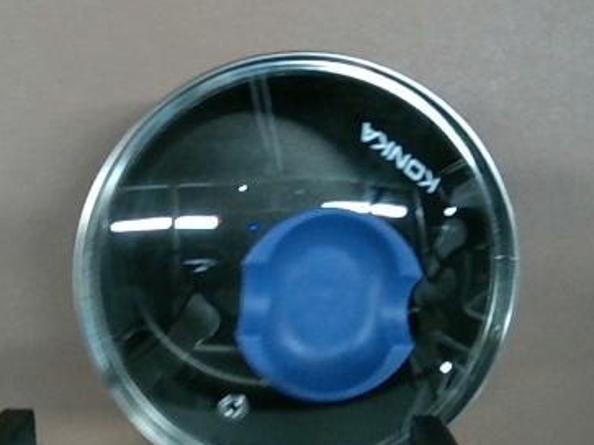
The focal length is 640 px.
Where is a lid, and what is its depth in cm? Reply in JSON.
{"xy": [275, 138], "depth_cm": 23.8}
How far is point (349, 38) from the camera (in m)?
0.324
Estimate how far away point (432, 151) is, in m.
0.242
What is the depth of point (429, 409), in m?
0.243
